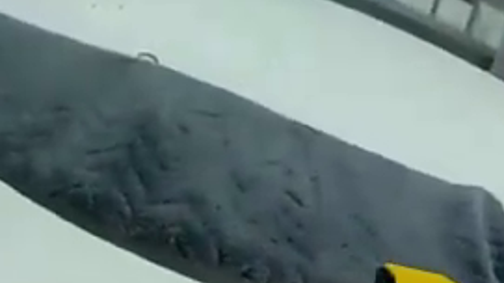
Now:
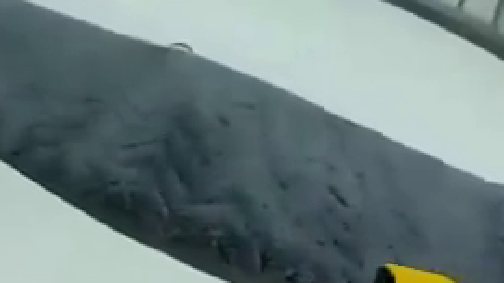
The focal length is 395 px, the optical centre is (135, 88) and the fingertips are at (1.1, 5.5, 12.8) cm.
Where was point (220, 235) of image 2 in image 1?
[177, 233]
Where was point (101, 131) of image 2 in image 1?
[69, 137]
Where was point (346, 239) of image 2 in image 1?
[299, 236]
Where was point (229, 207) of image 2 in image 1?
[185, 207]
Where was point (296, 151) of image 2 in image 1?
[256, 156]
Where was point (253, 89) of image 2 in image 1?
[216, 98]
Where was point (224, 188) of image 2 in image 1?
[182, 190]
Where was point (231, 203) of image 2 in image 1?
[186, 203]
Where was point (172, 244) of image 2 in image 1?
[134, 242]
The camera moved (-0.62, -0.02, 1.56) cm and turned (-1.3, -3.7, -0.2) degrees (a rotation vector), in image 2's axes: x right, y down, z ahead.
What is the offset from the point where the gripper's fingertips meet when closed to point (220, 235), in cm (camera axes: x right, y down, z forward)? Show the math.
In image 1: (177, 233)
Lens distortion: too large to triangulate
Depth ≈ 17.9 cm
Right of the camera ≈ 4.1 cm
Down from the camera ≈ 7.1 cm
Offset = (right, down, depth) - fingertips = (4.1, 7.1, 17.9) - (1.1, 5.5, 12.8) = (3.0, 1.6, 5.1) cm
Between the fingers? no
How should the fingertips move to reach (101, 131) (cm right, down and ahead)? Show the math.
In image 1: (69, 137)
Lens distortion: small
Corrected for the turn = (69, 137) rotated by (1.3, 3.7, 0.2) degrees = (95, 127)
Disparity in x = 95 - 101 = -6 px, too small to triangulate
Depth ≈ 23.6 cm
Right of the camera = (x - centre x) × depth / focal length = (101 - 135) × 23.6 / 395 = -2.0 cm
Down from the camera = (y - centre y) × depth / focal length = (131 - 88) × 23.6 / 395 = 2.6 cm
Offset = (right, down, depth) - fingertips = (-2.0, 2.6, 23.6) - (1.1, 5.5, 12.8) = (-3.1, -2.9, 10.8) cm
Between the fingers? no
